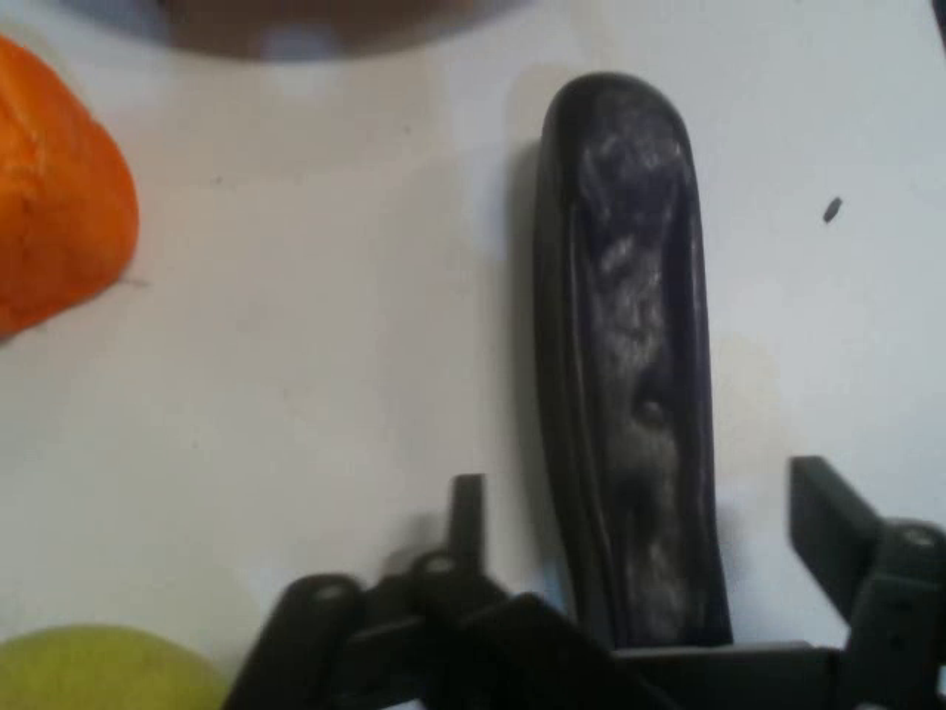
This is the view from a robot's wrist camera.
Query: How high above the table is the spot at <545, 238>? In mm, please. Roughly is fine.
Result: Its height is 22 millimeters.
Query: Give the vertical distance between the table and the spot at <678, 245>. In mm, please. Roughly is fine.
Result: It's 33 millimeters up.
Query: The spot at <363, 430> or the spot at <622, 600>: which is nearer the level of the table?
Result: The spot at <363, 430> is lower.
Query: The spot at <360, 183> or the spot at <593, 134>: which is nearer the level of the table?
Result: It's the spot at <360, 183>.
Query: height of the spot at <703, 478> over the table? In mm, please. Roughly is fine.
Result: It's 32 millimeters up.
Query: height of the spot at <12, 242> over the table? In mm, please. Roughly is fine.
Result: Its height is 39 millimeters.
